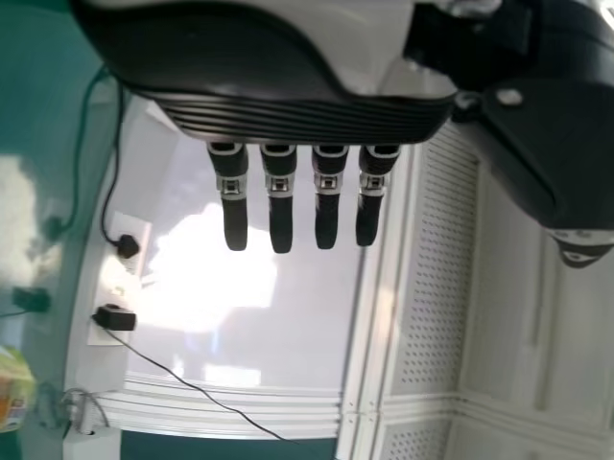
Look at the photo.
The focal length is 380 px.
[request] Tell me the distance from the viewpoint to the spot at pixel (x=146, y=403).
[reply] about 486 mm
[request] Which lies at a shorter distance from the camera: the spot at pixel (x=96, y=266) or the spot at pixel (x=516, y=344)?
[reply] the spot at pixel (x=96, y=266)
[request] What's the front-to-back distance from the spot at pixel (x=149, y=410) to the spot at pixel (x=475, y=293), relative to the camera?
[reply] about 362 mm
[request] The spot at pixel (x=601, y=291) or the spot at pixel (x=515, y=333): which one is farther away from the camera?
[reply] the spot at pixel (x=515, y=333)
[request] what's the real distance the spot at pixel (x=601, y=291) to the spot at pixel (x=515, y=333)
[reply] about 216 mm
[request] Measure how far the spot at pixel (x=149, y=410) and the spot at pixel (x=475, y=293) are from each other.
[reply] about 746 mm
